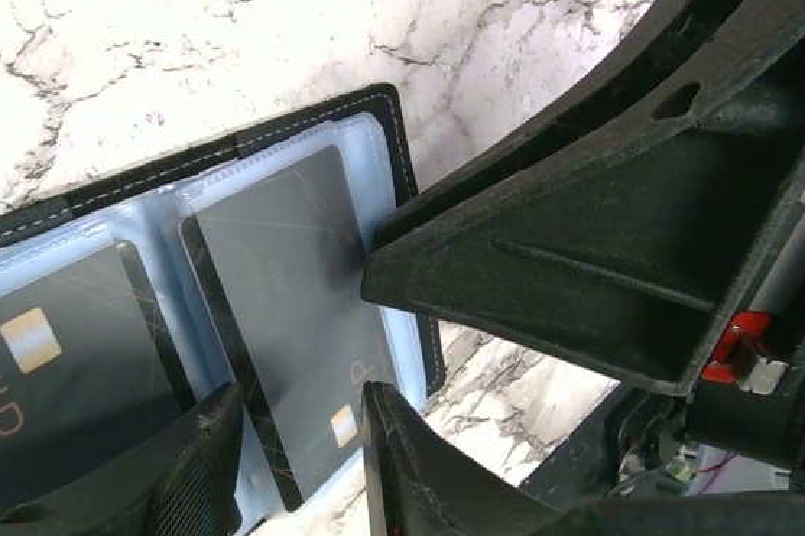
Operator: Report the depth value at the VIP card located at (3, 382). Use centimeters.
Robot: 11.8cm
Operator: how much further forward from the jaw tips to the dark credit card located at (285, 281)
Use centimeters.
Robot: 2.7cm
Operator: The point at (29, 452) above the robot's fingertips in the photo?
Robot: no
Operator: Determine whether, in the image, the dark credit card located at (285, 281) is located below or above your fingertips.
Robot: above
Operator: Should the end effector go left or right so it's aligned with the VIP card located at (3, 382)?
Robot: left
